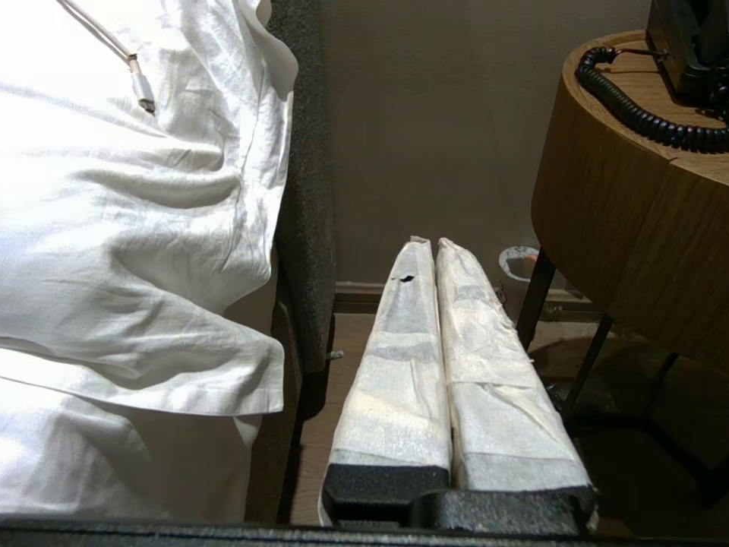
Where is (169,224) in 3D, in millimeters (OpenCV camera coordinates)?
(-115, -29, 302)

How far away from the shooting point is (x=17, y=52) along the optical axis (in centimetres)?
31.9

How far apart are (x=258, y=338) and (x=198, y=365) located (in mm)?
42

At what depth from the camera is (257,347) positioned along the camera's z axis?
319 mm

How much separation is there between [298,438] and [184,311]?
24.15 inches

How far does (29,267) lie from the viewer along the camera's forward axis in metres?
0.25

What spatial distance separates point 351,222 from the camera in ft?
3.01

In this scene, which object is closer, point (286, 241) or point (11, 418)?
point (11, 418)

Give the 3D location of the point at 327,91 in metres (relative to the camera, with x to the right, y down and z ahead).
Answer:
(-0.051, -0.271, 0.743)

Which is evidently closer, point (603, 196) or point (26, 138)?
point (26, 138)

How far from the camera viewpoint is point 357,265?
3.259 ft

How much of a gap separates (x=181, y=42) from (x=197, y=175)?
0.360 ft

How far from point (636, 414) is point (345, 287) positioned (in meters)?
0.59

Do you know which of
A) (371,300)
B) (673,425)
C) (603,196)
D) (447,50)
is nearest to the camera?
(603,196)

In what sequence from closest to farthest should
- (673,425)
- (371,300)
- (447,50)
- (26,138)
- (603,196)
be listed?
(26,138), (603,196), (447,50), (673,425), (371,300)

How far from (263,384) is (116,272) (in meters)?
0.12

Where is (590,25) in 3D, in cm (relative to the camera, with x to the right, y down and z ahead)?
(30.7, -33.6, 65.2)

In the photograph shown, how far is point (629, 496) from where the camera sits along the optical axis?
742mm

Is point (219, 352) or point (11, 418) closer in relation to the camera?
point (11, 418)

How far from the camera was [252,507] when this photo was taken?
0.52m

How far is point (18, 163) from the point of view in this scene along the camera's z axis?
0.867 ft

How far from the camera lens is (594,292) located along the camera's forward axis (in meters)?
0.44

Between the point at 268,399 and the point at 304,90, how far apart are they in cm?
36.9
